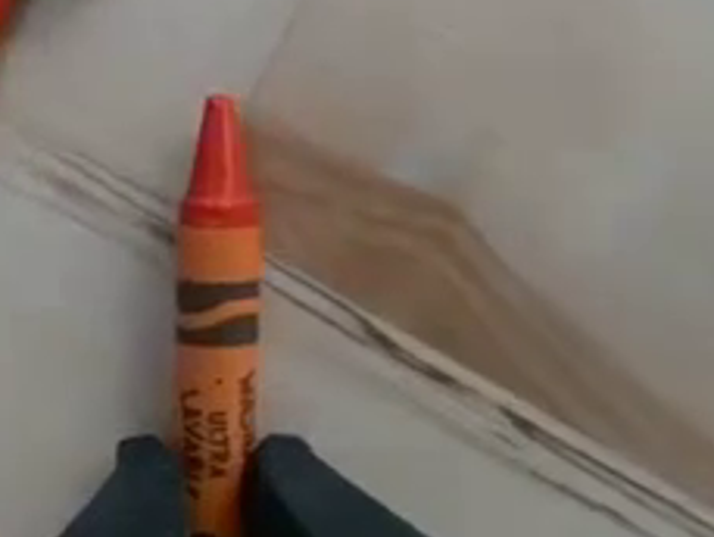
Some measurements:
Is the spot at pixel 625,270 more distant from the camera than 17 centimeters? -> no
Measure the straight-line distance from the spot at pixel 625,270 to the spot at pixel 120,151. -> 4.2 centimeters
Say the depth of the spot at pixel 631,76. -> 8.4 centimeters
